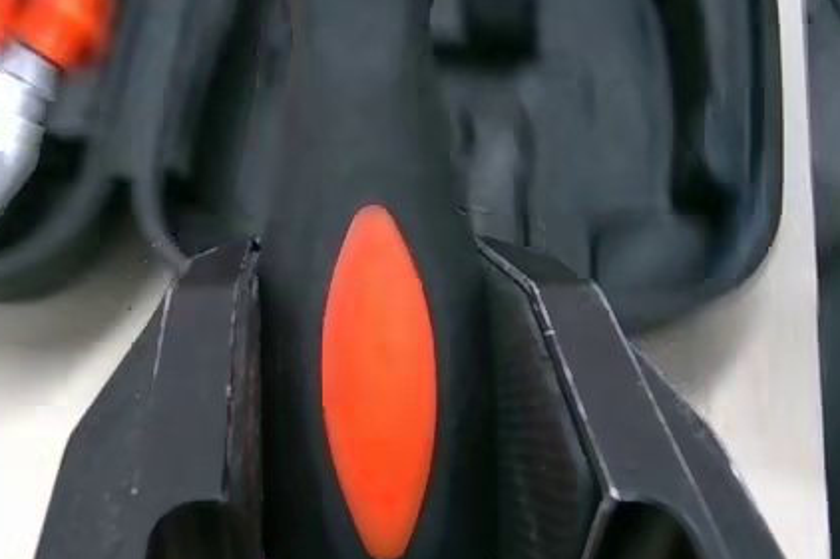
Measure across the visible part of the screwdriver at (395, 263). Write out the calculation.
Actual size ~ 2.2 cm
Endpoints: (261, 265), (480, 263)
Size in pixels = sqrt((480 - 261)**2 + (265 - 263)**2) = 219 px
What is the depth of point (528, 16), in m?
0.223
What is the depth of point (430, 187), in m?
0.081
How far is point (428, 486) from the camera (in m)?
0.069
